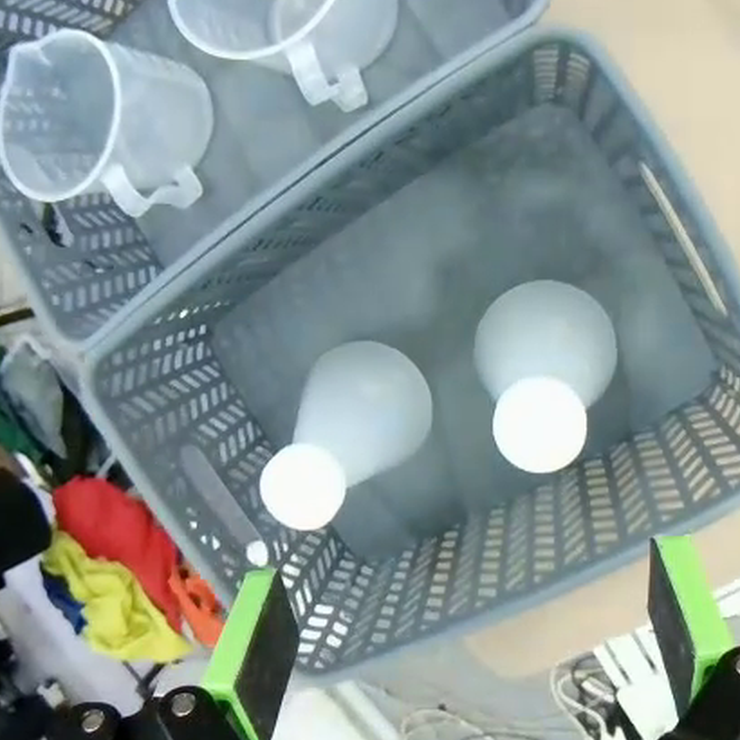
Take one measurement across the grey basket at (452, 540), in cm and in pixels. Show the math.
Actual size: about 22.1 cm
Opposite edges: (312, 176), (573, 583)
Size in the image = sqrt((573 - 312)^2 + (583 - 176)^2) = 483 px
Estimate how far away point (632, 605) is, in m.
0.434
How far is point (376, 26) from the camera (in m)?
0.325
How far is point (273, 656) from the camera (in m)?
0.127
